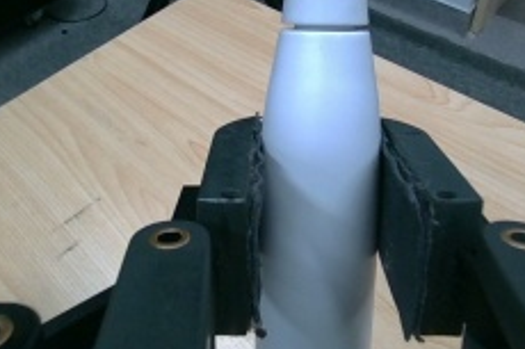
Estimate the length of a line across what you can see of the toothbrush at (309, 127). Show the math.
True size ≈ 2.1 cm
Opposite edges: (263, 126), (379, 129)
Size in the image = √((379 − 263)² + (129 − 126)²) = 116 px
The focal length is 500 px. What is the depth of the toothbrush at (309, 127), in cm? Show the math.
Distance = focal length × true size ÷ size in the image = 500 × 2.1 ÷ 116 = 9.1 cm
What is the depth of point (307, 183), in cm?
8.8
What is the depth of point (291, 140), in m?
0.088
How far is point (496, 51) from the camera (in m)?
1.327
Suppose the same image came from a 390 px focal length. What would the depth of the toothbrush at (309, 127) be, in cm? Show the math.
Distance = focal length × true size ÷ size in the image = 390 × 2.1 ÷ 116 = 7.1 cm
